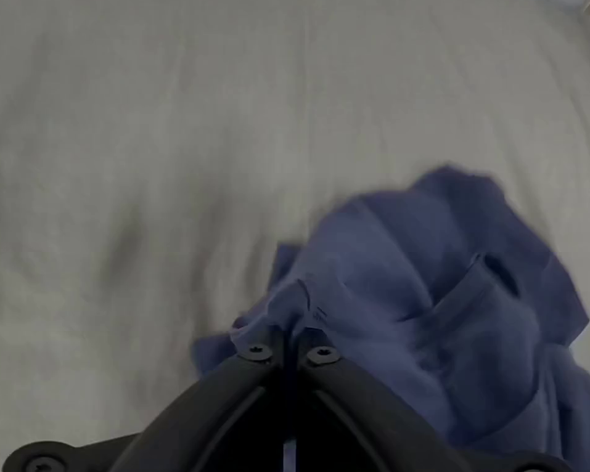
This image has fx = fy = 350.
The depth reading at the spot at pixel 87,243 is 0.177 meters.
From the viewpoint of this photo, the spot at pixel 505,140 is 0.304 meters away.
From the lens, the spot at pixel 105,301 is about 0.169 meters away.
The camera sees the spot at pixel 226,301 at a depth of 0.188 meters.
